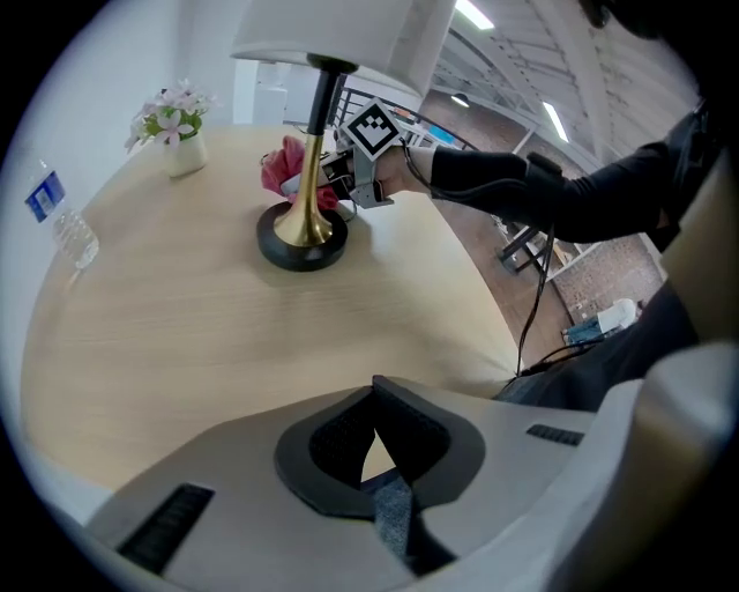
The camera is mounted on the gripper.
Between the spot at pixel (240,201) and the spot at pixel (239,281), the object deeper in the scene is the spot at pixel (240,201).
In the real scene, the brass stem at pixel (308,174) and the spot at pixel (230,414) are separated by 25.9cm, point to point.
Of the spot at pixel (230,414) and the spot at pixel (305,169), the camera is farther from the spot at pixel (305,169).
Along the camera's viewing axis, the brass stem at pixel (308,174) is 16.3cm out.
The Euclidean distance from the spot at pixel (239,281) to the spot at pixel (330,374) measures 15.6cm.
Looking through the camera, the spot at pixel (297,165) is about 20.9cm away.
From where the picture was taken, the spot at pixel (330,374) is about 17.3cm away.
